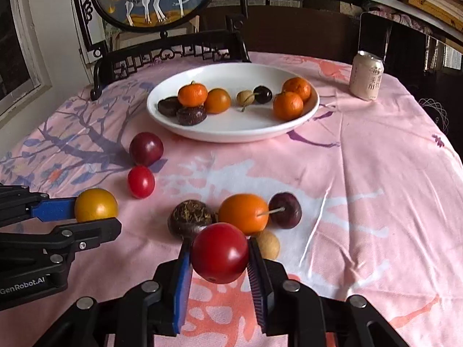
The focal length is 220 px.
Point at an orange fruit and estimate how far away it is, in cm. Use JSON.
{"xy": [241, 210], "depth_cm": 17.0}
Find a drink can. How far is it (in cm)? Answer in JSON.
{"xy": [365, 75], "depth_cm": 31.6}
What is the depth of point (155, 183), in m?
0.236
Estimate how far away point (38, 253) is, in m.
0.082
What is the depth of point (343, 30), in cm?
76.5
